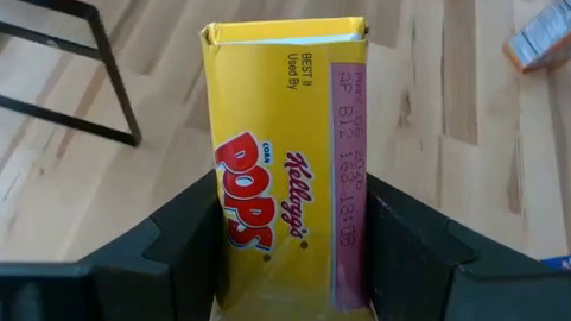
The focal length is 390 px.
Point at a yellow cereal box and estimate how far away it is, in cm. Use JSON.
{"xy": [284, 65], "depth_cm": 7.9}
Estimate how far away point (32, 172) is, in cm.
35.0
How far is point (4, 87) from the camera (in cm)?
38.7
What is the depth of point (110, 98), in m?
0.394
